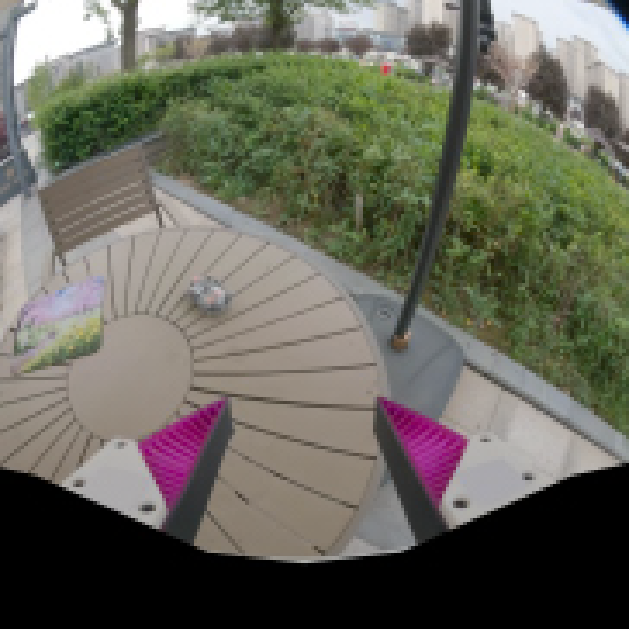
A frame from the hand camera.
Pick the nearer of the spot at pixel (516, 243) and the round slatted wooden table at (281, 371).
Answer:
the round slatted wooden table at (281, 371)
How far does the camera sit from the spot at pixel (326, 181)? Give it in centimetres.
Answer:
181.1 cm
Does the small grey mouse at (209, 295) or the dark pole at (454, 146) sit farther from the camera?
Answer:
the dark pole
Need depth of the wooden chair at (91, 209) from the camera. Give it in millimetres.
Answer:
897 mm
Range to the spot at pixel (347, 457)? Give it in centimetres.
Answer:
36.8 cm
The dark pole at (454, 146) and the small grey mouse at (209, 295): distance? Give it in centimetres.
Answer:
66.2 cm
